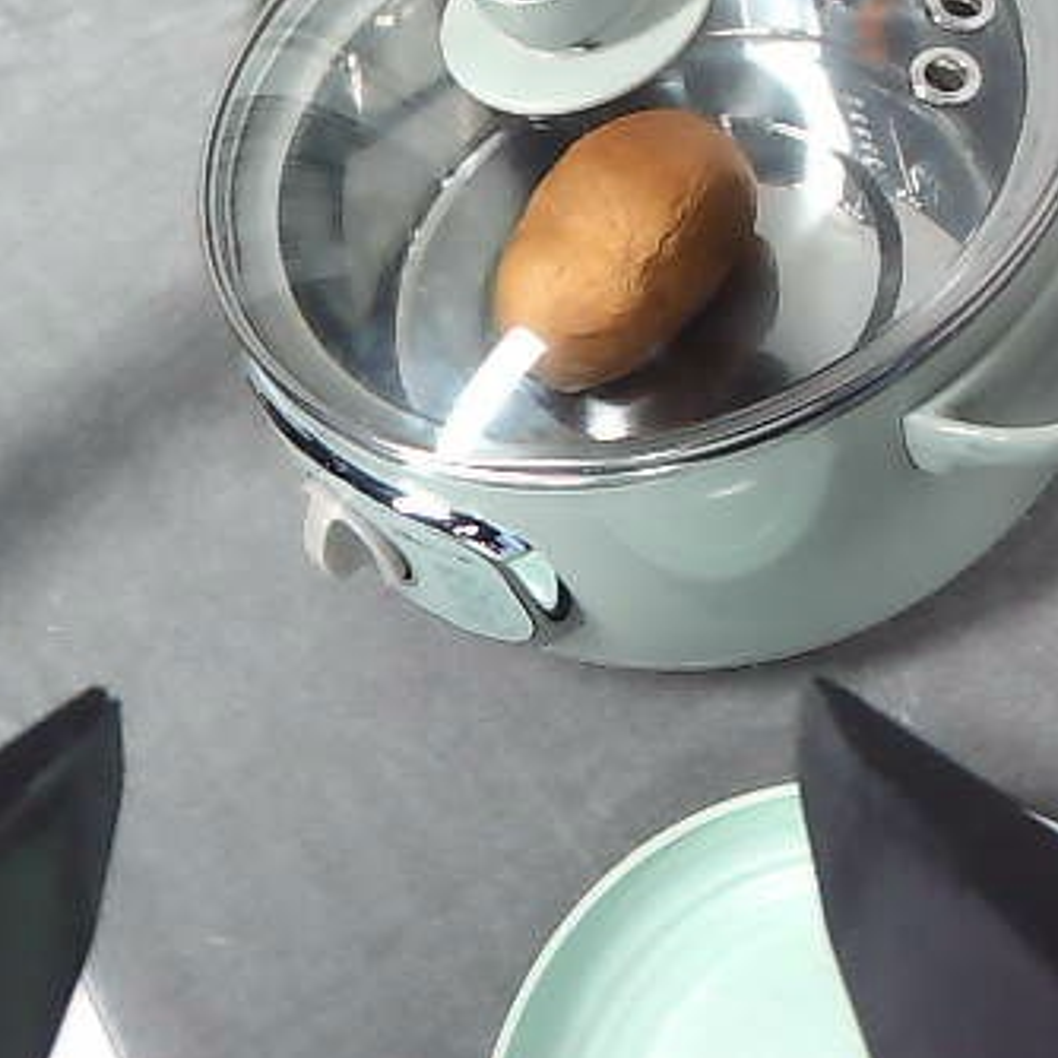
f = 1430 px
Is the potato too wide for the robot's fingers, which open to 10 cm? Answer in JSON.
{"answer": false}
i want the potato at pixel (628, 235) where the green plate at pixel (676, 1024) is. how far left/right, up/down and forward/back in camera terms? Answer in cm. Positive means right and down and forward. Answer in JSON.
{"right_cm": 1.0, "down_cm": 21.2, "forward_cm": -1.9}
